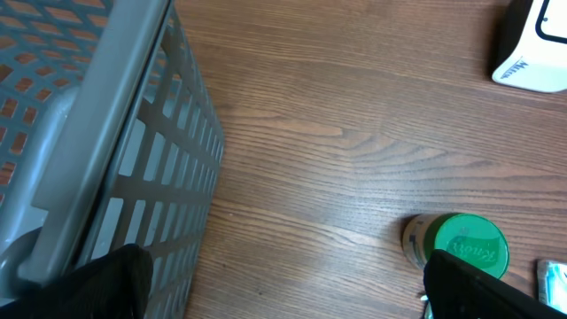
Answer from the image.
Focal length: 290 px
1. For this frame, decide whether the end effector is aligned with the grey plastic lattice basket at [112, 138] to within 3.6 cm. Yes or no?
no
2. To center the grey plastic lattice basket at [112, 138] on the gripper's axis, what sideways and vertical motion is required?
In the gripper frame, pointing the fingers straight at the grey plastic lattice basket at [112, 138] calls for a shift of 50 mm to the left and 41 mm up.
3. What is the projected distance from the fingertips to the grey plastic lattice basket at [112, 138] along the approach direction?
The grey plastic lattice basket at [112, 138] lies ahead of the gripper tips, along the gripper axis, by 8 mm.
